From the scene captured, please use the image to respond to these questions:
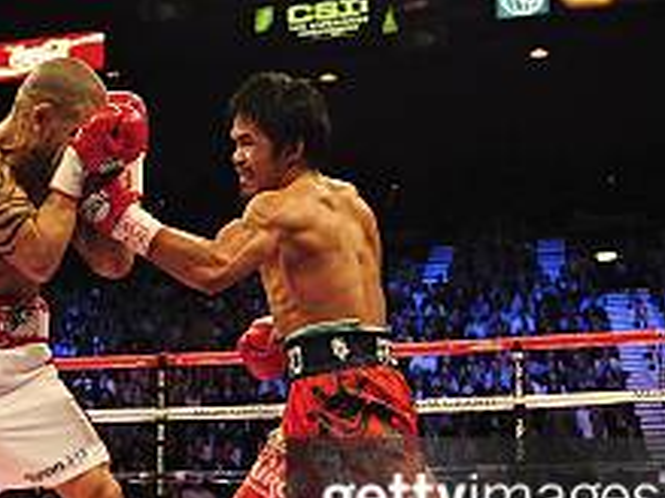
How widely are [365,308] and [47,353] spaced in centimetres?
70

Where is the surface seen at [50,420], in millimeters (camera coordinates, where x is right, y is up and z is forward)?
(-580, -354, 2257)

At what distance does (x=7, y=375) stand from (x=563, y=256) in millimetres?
13724

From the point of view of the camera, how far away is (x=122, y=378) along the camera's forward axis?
1120 centimetres

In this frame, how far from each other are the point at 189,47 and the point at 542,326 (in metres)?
5.34

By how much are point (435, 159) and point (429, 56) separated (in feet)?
7.47

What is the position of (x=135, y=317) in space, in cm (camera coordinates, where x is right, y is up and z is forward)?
(-260, -90, 1471)

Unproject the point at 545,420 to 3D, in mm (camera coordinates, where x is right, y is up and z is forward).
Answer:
(1952, -1633, 11101)

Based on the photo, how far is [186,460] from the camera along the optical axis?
1093cm

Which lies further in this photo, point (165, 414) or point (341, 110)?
point (341, 110)

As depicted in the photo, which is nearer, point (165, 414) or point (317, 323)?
point (317, 323)

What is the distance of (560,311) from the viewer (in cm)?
1400

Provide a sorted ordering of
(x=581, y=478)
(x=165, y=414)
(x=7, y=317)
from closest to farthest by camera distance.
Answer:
1. (x=7, y=317)
2. (x=165, y=414)
3. (x=581, y=478)

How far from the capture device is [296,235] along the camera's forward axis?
7.94 feet

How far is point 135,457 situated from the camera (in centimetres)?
1057

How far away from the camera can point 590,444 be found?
9.44m

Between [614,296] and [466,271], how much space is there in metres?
1.85

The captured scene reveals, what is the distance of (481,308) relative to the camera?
14.2 metres

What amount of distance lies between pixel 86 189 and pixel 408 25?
8.75 metres

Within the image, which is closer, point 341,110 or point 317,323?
point 317,323

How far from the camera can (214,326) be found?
46.9ft

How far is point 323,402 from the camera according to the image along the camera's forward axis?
2.37 meters

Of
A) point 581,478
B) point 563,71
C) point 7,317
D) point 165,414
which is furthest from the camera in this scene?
point 563,71
